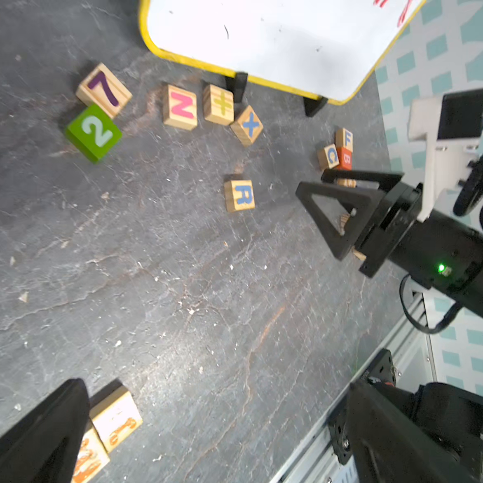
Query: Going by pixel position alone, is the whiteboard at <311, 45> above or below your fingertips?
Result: The whiteboard at <311, 45> appears above the fingertips in the frame.
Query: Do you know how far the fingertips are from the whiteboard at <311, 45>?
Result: The whiteboard is located 34.8 cm from the end effector's fingertips.
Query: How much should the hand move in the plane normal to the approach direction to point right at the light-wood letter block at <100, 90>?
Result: In the gripper frame, pointing the fingers straight at the light-wood letter block at <100, 90> calls for a shift of 8.8 cm to the left and 8.9 cm up.
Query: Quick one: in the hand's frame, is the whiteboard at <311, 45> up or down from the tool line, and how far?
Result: The TCP, moving up or down in gripper coordinates to center on the whiteboard at <311, 45>, needs to go 13.0 cm up.
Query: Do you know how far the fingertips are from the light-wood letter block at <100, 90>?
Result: The light-wood letter block at <100, 90> is located 21.8 cm from the end effector's fingertips.
